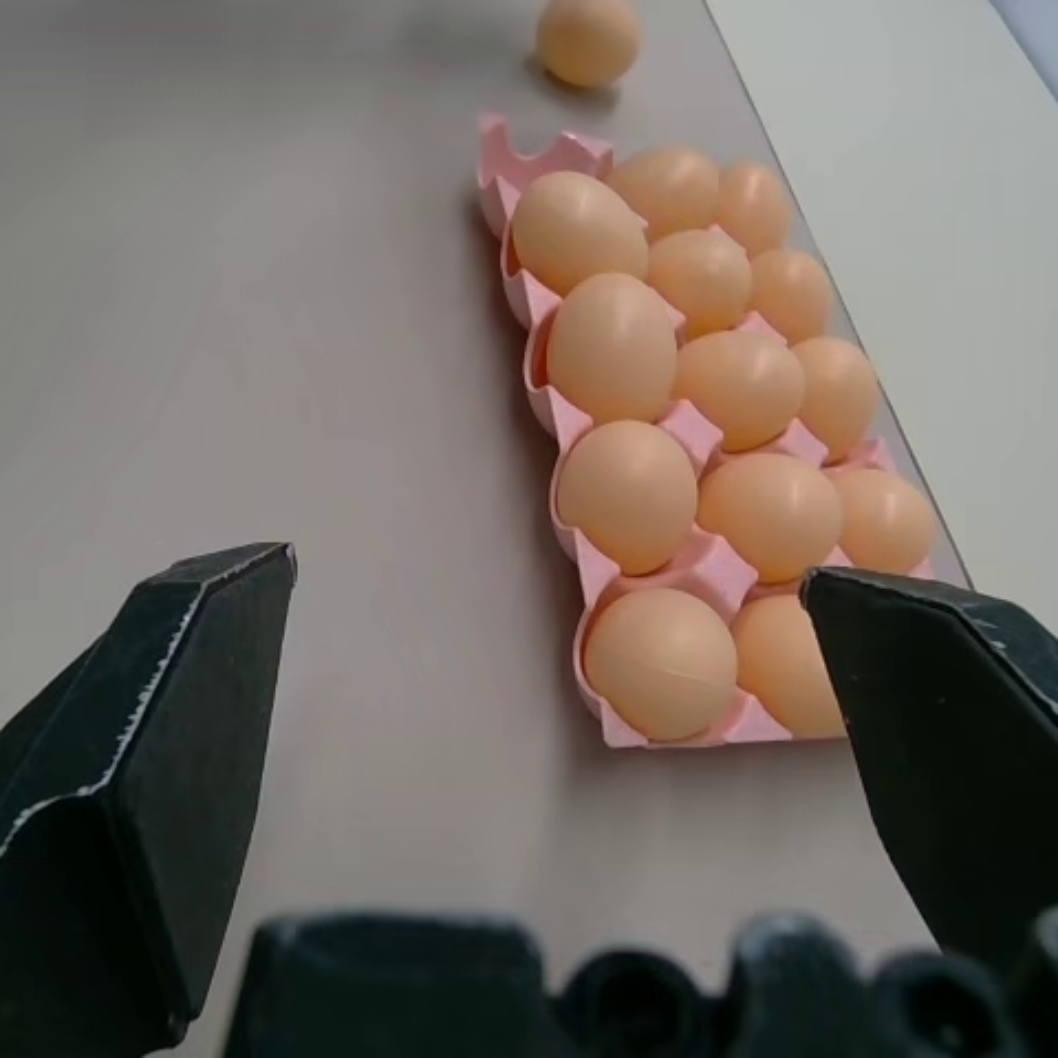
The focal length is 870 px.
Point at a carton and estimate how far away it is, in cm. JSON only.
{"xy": [516, 164], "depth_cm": 32.0}
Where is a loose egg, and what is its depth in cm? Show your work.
Location: (585, 42)
Edges: (536, 46), (640, 46)
Size in pixels = 640 - 536 = 104 px
Real size ≈ 4.7 cm
Distance from the camera = focal length · real size / size in pixels = 870 · 4.7 / 104 = 39.3 cm
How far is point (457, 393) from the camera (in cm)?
27.8
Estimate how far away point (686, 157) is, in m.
0.317
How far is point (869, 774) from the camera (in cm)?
9.2
